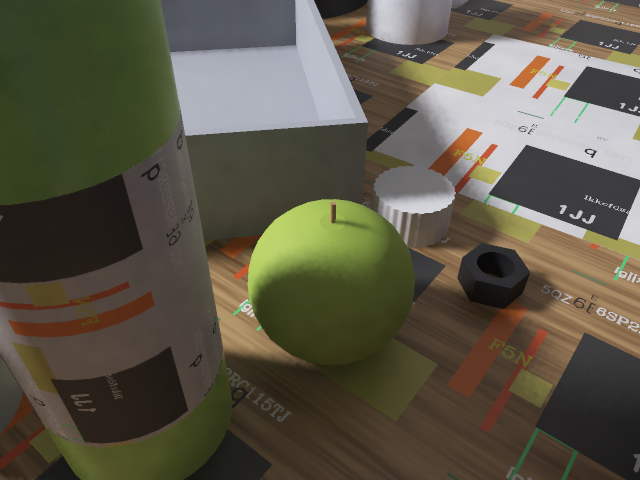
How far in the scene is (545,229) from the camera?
0.35 metres

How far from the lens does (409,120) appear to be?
0.46 metres

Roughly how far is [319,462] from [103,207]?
153 mm

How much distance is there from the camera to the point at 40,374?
0.558 ft

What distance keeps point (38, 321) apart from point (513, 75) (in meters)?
0.49

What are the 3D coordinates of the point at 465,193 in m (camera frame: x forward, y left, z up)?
(0.382, -0.101, 0.032)

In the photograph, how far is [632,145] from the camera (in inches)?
16.95

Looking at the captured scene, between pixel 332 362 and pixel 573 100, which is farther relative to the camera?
pixel 573 100

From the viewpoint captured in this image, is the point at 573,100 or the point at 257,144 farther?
the point at 573,100

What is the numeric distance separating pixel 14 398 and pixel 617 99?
20.11 inches

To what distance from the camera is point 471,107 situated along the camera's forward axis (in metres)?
0.48

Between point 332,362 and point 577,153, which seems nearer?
point 332,362

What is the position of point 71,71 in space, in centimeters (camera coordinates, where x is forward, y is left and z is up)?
(11.4, 5.2, 3.5)

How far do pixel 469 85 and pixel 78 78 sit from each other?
449 mm

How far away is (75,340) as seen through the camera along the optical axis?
6.23 inches

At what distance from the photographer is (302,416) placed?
252 millimetres

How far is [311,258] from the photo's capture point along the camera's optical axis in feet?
0.76

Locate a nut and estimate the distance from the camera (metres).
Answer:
[496,266], 0.317 metres
